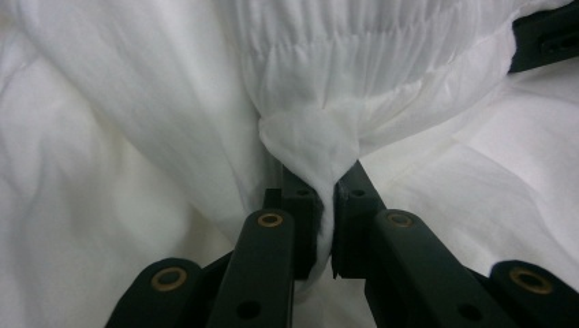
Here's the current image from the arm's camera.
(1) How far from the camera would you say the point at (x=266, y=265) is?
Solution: 6.0 centimetres
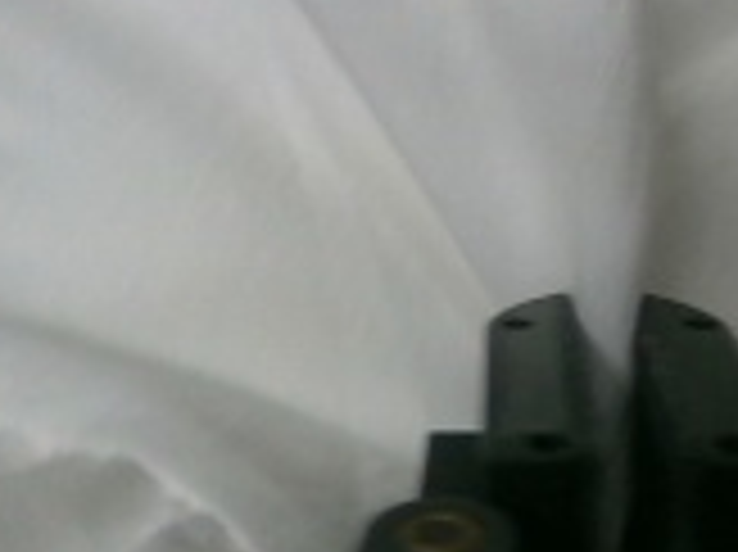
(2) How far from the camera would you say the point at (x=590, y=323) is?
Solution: 11.0 centimetres
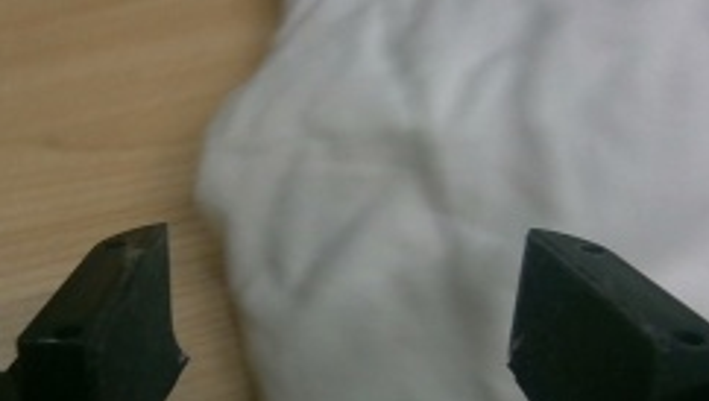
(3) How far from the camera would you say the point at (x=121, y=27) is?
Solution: 18.0 centimetres
